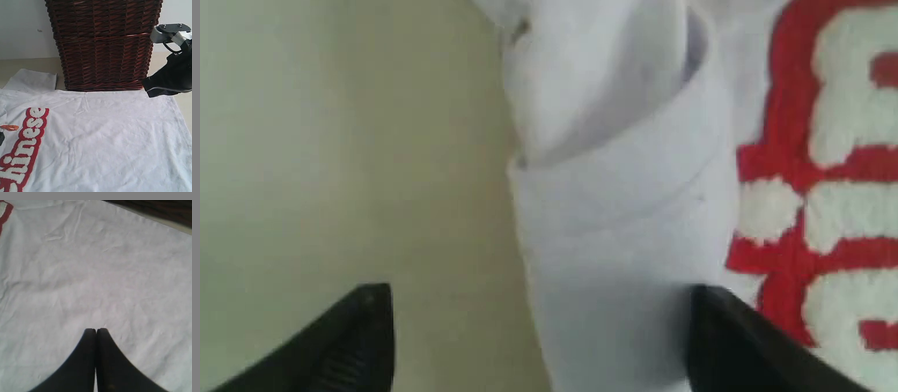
Q: How far am I from the T-shirt at (623, 223), measured at the fingertips? Round it.
A: 0.03 m.
